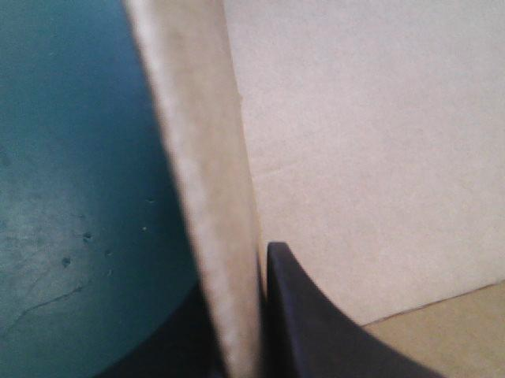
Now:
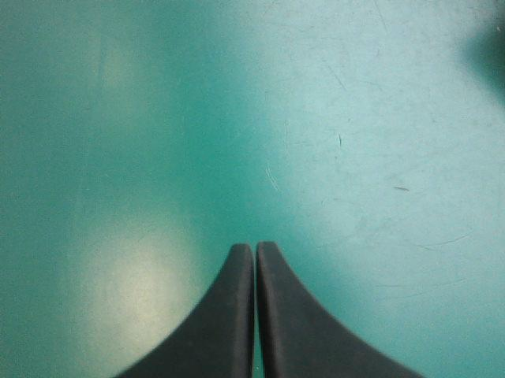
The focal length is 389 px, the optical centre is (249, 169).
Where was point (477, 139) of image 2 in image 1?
out of view
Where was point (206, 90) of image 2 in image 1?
out of view
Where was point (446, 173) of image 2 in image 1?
out of view
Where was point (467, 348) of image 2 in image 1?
out of view
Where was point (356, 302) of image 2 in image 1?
out of view
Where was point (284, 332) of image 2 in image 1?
on the gripper
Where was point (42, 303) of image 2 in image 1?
out of view
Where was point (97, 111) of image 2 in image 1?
out of view
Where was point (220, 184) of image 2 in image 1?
out of view
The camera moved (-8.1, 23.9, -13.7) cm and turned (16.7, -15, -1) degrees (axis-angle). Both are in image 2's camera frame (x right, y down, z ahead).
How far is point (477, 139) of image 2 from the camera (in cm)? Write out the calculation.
Match in image 1: out of view, so can't triangulate
Estimated depth ≈ 26.1 cm
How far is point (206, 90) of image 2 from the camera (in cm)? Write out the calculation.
Match in image 1: out of view, so can't triangulate
Estimated depth ≈ 29.3 cm
